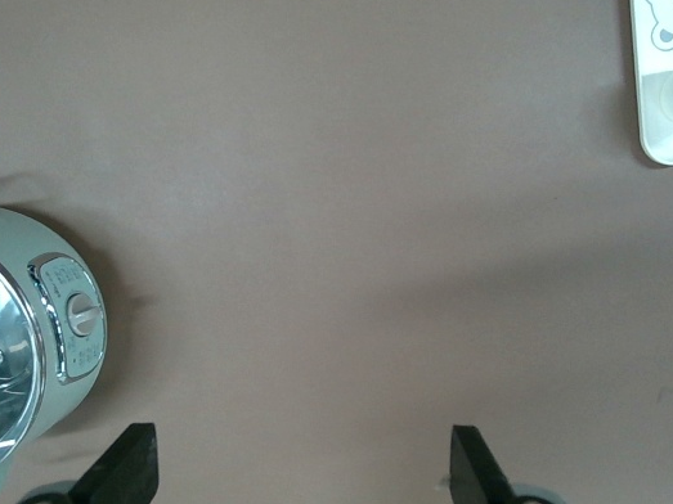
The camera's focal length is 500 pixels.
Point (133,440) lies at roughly 0.135 m from the camera.
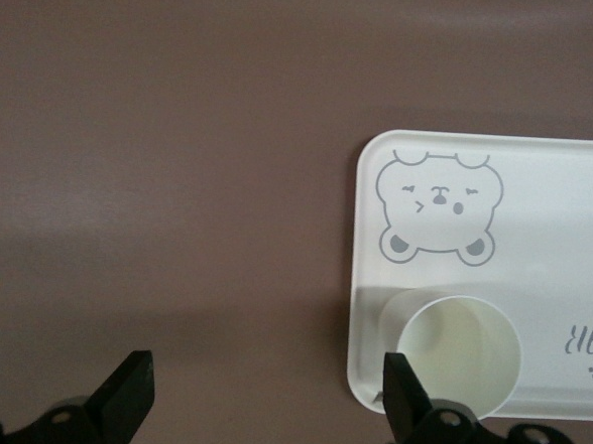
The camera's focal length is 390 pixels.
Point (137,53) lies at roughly 0.310 m from the camera.
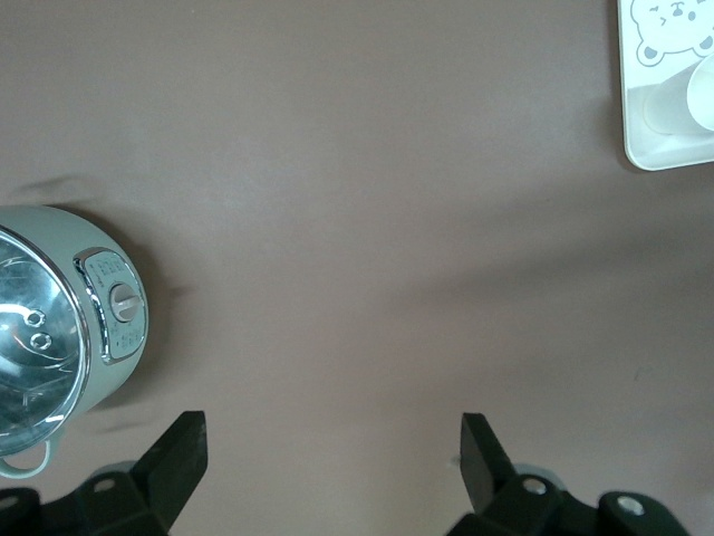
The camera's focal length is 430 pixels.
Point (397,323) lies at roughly 0.542 m from the camera.
